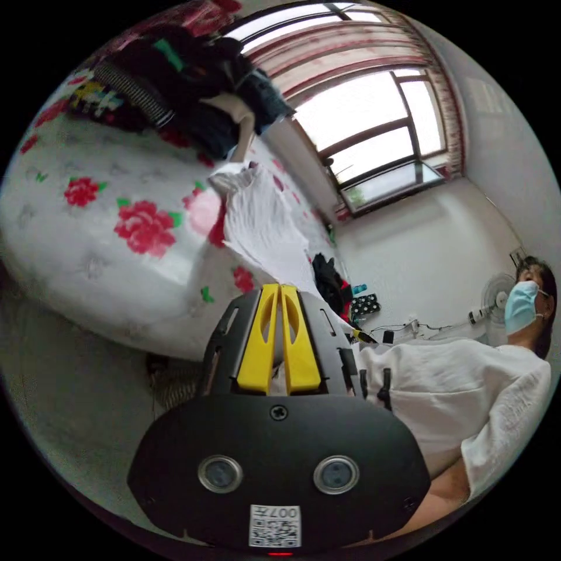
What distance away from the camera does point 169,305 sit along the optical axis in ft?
1.004

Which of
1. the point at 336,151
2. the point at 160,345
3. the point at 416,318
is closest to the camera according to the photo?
the point at 160,345

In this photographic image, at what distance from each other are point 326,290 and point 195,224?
91.6cm

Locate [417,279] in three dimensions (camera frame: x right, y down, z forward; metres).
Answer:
(1.799, -0.081, 1.752)

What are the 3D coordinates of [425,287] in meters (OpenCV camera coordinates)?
(1.864, 0.020, 1.656)

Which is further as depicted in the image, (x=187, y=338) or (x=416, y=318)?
(x=416, y=318)

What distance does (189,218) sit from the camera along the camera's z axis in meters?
0.425

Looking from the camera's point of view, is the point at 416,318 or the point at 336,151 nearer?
the point at 416,318

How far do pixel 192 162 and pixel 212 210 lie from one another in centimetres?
26.1

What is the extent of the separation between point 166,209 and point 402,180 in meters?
3.180

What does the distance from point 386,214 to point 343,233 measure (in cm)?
83.8

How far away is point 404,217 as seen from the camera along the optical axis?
2043 millimetres

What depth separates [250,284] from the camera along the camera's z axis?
1.834ft

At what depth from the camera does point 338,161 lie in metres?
2.221

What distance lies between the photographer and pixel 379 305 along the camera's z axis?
76.98 inches

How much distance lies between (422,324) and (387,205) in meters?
1.892

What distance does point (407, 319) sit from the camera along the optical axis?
66.82 inches

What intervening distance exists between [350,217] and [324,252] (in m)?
1.234

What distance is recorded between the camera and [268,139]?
1649 mm

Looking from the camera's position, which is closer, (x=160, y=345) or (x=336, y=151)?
(x=160, y=345)

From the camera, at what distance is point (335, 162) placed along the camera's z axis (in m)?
2.235

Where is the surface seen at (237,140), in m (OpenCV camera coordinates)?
(-0.198, -0.644, 0.548)

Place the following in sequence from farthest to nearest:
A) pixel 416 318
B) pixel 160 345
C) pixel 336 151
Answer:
pixel 336 151
pixel 416 318
pixel 160 345
